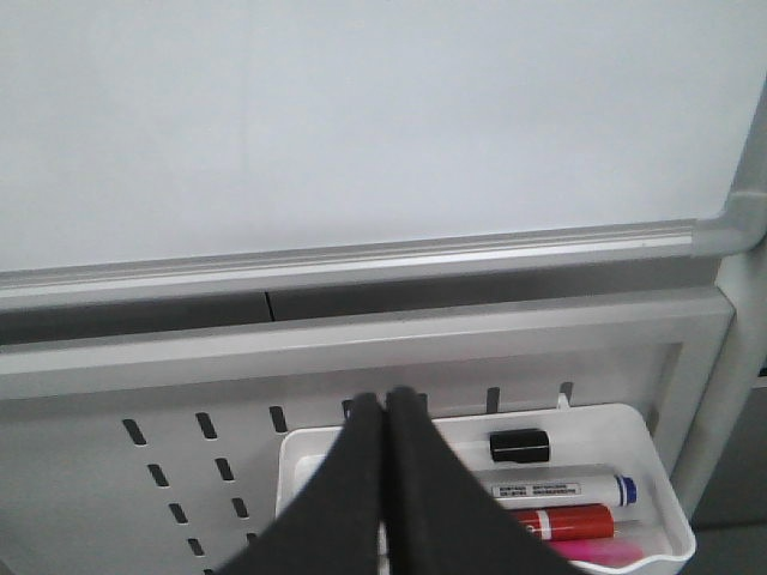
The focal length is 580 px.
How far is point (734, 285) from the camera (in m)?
0.292
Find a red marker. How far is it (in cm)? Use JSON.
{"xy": [571, 524], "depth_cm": 31.3}
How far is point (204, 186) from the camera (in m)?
0.262
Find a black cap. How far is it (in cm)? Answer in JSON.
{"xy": [520, 446], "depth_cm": 33.4}
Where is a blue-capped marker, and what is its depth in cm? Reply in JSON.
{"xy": [563, 489], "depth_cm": 32.3}
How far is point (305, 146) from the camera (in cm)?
25.3
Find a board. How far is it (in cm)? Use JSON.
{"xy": [361, 121], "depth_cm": 24.6}
